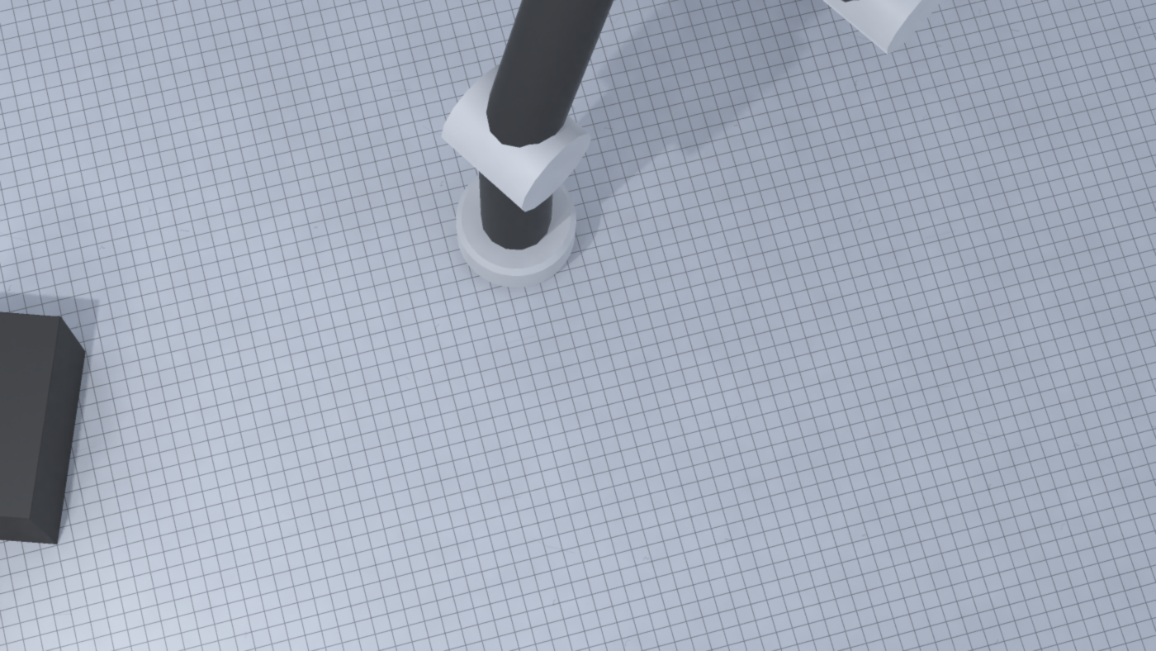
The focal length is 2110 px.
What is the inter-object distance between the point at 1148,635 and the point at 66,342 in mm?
765

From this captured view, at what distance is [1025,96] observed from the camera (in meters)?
1.567

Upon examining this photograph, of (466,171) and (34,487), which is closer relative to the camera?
(34,487)

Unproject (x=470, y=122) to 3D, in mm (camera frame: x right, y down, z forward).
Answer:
(-67, -127, 1321)

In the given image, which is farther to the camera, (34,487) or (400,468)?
(400,468)

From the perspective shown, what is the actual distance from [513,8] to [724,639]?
49.2cm

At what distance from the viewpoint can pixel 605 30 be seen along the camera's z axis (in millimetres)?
1572

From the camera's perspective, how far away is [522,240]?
146.5cm

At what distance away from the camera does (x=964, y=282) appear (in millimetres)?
1524

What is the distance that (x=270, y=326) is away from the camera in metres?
1.499

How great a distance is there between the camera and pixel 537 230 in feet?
4.784

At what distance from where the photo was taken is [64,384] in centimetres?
143.3

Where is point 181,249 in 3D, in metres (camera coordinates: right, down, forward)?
(-0.284, -0.054, 1.513)

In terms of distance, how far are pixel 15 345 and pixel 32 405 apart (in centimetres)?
4.3

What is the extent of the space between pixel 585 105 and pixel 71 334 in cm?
40.5

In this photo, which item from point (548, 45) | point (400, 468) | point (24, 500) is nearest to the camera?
point (548, 45)

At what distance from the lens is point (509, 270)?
58.29 inches

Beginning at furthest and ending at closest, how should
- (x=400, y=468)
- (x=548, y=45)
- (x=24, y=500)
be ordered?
(x=400, y=468), (x=24, y=500), (x=548, y=45)

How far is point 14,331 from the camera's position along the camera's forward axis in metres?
1.403

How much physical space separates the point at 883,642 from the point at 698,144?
38.4cm

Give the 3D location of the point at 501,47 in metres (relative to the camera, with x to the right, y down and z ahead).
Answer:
(-0.057, -0.206, 1.566)

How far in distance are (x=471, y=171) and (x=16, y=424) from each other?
0.373 metres

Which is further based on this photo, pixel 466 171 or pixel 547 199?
pixel 466 171
